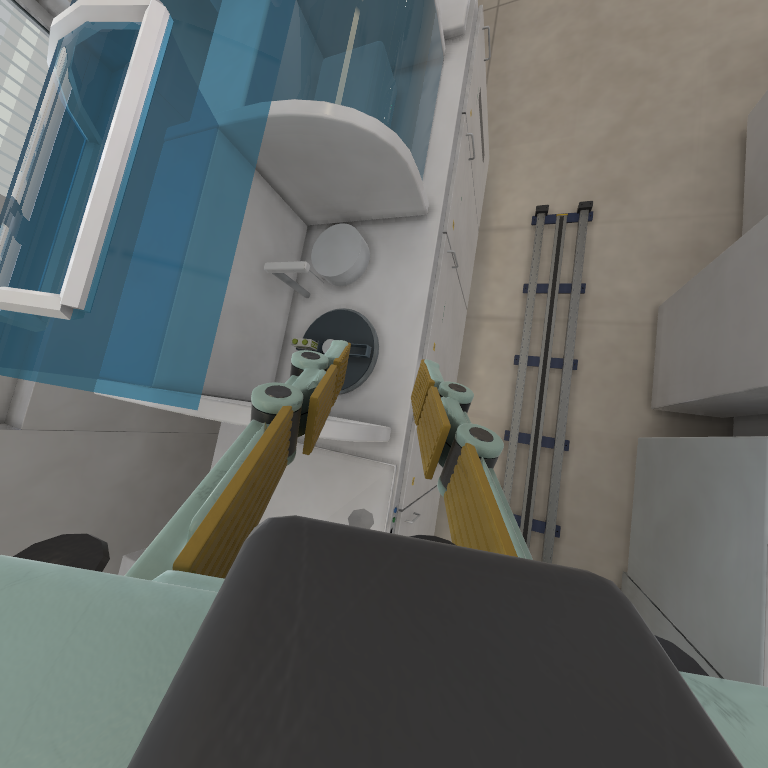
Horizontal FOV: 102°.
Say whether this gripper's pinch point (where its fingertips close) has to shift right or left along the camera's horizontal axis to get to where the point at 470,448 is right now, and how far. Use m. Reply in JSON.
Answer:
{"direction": "right", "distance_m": 0.038}

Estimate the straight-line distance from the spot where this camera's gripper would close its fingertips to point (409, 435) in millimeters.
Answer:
915

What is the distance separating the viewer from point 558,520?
5.299ft

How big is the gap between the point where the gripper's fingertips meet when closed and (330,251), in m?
1.128

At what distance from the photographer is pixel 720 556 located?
34.60 inches

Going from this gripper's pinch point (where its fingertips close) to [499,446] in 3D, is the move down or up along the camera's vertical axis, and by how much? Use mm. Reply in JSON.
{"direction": "down", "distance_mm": 26}

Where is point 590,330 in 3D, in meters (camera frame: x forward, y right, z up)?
(1.708, 1.148, 0.297)

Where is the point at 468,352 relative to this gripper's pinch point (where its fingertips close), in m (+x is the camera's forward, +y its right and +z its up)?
(1.721, 0.532, 0.198)

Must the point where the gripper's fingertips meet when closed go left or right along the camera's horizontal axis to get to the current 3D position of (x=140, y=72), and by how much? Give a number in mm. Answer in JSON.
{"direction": "left", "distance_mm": 251}

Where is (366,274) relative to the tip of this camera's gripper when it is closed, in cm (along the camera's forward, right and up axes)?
(100.3, -6.6, 43.1)

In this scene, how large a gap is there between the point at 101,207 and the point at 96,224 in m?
0.018

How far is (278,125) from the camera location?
34.80 inches

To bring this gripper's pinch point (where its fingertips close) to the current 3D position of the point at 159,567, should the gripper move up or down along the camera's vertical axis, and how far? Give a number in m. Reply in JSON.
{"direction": "down", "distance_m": 0.041}

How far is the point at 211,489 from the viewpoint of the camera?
90mm

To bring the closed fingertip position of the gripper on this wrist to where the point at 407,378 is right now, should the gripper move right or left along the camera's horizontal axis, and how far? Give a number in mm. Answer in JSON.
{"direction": "right", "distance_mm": 85}

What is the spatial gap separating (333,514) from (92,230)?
1.001m

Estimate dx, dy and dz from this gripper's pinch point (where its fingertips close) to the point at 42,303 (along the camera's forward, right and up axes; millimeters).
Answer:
(87, -322, 77)

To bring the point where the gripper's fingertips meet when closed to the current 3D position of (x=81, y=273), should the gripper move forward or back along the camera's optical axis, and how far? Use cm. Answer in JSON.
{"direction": "forward", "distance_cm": 9.0}

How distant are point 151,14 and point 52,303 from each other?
32.3cm

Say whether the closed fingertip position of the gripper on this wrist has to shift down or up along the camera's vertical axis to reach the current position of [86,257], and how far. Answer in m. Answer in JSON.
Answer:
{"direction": "up", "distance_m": 0.122}
